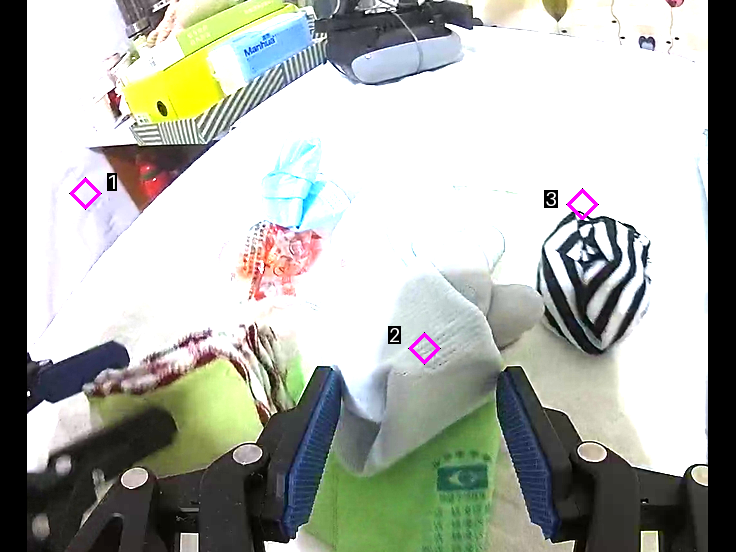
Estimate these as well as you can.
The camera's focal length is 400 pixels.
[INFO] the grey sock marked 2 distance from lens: 11.1 cm
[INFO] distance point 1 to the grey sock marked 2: 110.3 cm
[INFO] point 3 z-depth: 19.5 cm
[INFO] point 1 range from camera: 85.2 cm
